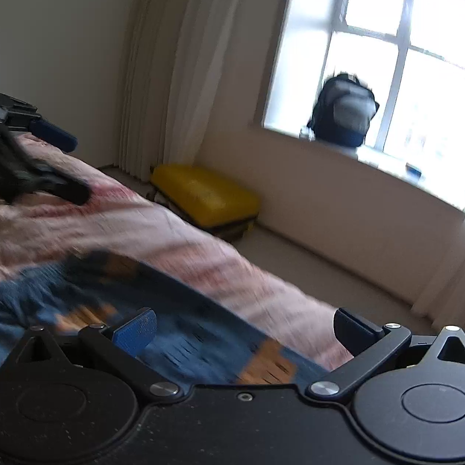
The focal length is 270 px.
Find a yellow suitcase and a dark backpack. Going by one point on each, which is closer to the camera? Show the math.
Yellow suitcase: at (205, 196), depth: about 143.9 cm
Dark backpack: at (346, 112), depth: about 127.5 cm
Compare the depths: 127.5 < 143.9
Closer: dark backpack
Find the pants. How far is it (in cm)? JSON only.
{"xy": [176, 332], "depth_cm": 28.2}
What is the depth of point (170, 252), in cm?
37.2
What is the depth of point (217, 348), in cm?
27.2
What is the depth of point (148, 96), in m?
1.68
